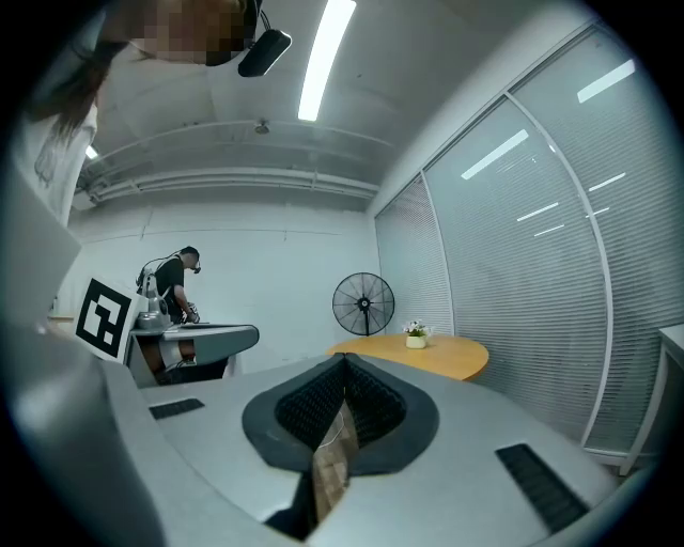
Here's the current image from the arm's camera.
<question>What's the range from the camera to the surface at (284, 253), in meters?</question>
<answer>~2.225 m.</answer>
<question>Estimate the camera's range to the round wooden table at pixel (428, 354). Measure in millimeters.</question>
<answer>~801 mm.</answer>
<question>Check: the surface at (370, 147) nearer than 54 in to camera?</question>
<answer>No.</answer>
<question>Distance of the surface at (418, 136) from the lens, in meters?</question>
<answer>~1.480 m.</answer>
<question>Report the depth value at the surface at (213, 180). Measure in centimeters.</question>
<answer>~164.9 cm.</answer>
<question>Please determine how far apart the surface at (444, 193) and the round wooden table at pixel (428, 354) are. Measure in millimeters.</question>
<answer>~1371 mm.</answer>
